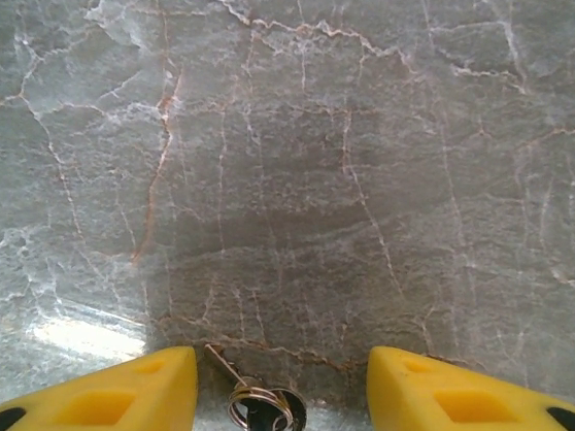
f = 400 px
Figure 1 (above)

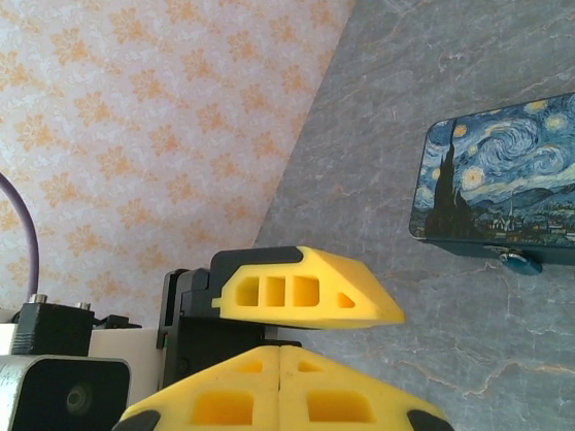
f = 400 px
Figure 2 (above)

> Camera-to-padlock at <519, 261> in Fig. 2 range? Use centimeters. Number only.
36.0
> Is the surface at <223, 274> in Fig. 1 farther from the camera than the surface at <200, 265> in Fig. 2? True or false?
False.
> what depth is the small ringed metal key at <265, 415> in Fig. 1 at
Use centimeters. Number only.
9.3
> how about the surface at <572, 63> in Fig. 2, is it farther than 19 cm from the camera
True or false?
True.
